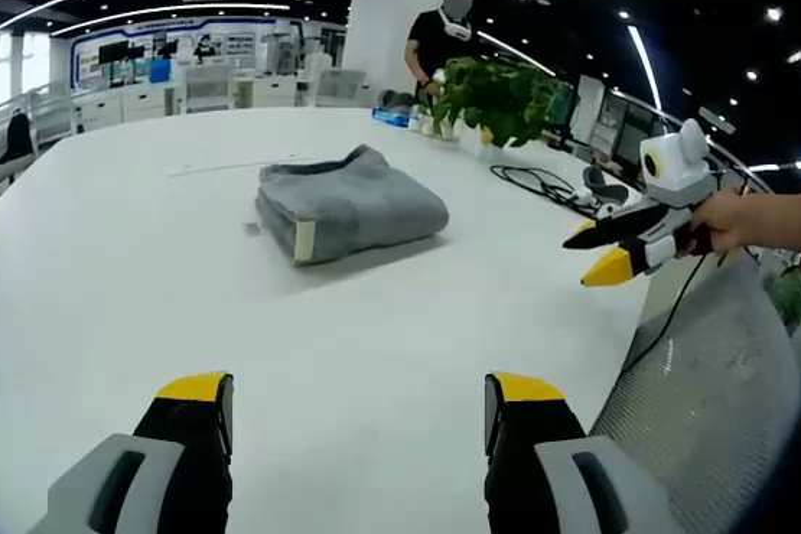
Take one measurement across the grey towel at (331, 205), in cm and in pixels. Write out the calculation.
True size ≈ 19.9 cm
Endpoints: (261, 221), (425, 186)
Size in pixels = √((425 − 261)² + (221 − 186)²) = 168 px
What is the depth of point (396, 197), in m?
0.33
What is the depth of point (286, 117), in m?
0.87
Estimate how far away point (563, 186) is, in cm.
74.4
